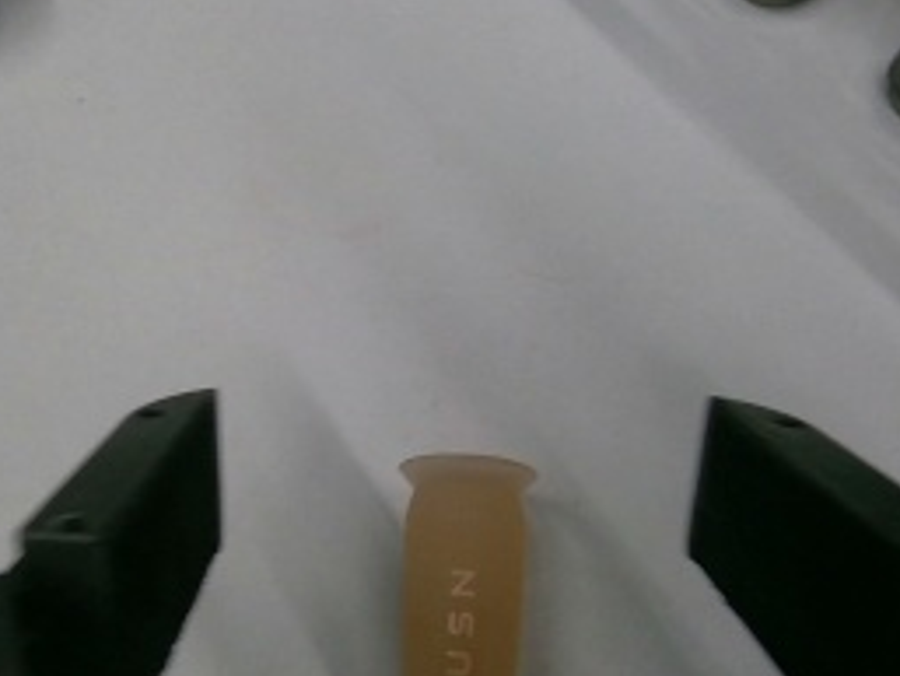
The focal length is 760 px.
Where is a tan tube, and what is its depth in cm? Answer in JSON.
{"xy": [467, 513], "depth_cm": 11.1}
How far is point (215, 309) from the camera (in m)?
0.143
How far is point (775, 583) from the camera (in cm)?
8.1
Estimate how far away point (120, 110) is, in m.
0.163
